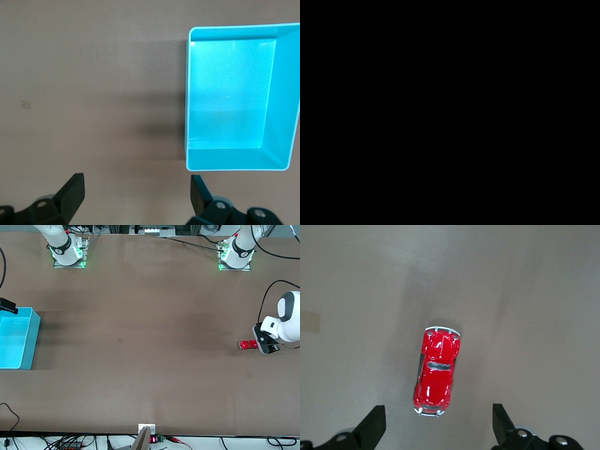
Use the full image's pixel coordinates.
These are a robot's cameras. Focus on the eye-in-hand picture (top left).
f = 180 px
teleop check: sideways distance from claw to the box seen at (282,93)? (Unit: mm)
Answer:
328 mm right.
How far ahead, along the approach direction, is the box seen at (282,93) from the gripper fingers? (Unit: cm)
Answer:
27 cm.
